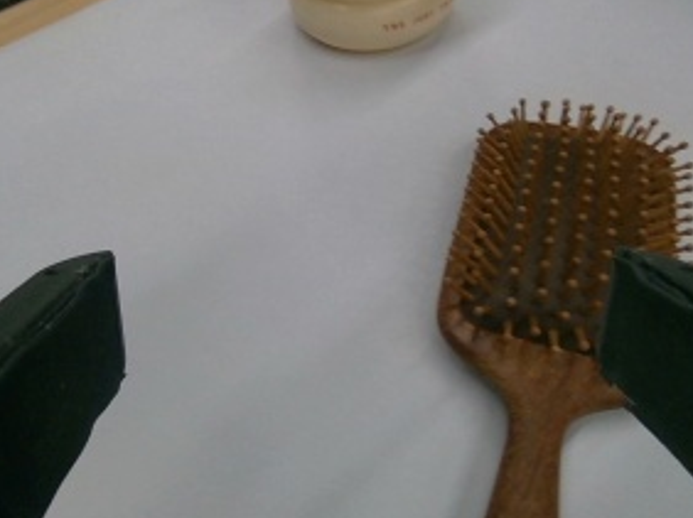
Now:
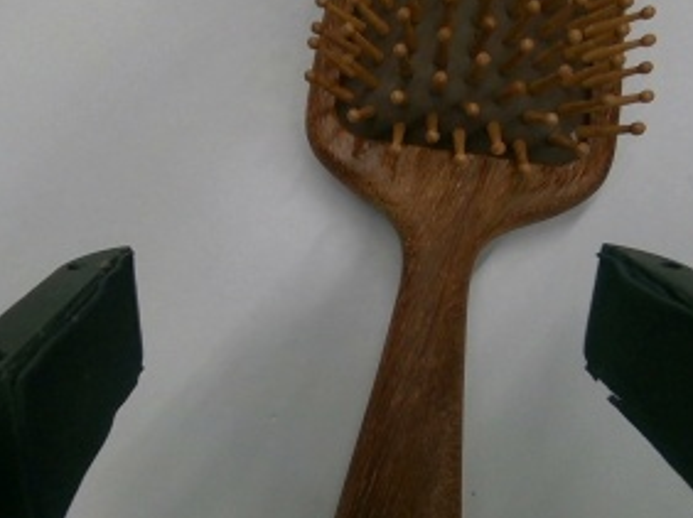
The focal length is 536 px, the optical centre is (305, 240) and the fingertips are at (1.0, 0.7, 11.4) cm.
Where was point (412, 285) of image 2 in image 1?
[516, 442]
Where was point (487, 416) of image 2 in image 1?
out of view
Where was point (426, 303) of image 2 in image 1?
[527, 457]
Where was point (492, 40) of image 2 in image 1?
[579, 272]
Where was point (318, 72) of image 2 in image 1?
[448, 277]
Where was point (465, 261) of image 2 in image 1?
[559, 429]
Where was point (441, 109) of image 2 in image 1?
[540, 314]
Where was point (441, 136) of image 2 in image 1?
[541, 332]
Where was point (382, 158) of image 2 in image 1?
[494, 344]
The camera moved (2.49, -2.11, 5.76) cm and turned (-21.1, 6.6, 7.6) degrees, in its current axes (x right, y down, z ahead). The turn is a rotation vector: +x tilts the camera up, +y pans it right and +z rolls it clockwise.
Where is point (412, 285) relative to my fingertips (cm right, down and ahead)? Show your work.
Same point in image 1: (516, 442)
Lens distortion: small
Without the rotation = (516, 442) rotated by (21.1, -6.6, -7.6) degrees = (448, 210)
Shift in y = 210 - 285 = -75 px
Pixels from centre = 210 - 240 = -30 px
Depth = (focal length · move down - pixels from centre · move ahead) / shift = (536 · (-2.11) - (-30) · 5.76) / (-75) = (-1130.96 - (-172.8)) / (-75) = -958.16 / (-75) = 12.8 cm
Right of the camera = (x - centre x) · depth / focal length = (412 - 305) · 12.8 / 536 = 2.6 cm
Down from the camera = (y - centre y) · depth / focal length = (285 - 240) · 12.8 / 536 = 1.1 cm
From the fingertips = (right, down, depth) - fingertips = (2.6, 1.1, 12.8) - (1.0, 0.7, 11.4) = (1.6, 0.4, 1.4) cm
Between the fingers? maybe
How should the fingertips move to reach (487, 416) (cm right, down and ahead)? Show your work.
Same point in image 1: out of view, so can't triangulate
Estimated depth ≈ 13.8 cm
Right of the camera = (x - centre x) · depth / focal length = (487 - 305) · 13.8 / 536 = 4.7 cm
Down from the camera = (y - centre y) · depth / focal length = (416 - 240) · 13.8 / 536 = 4.5 cm
From the fingertips = (right, down, depth) - fingertips = (4.7, 4.5, 13.8) - (1.0, 0.7, 11.4) = (3.7, 3.8, 2.4) cm
Between the fingers? no
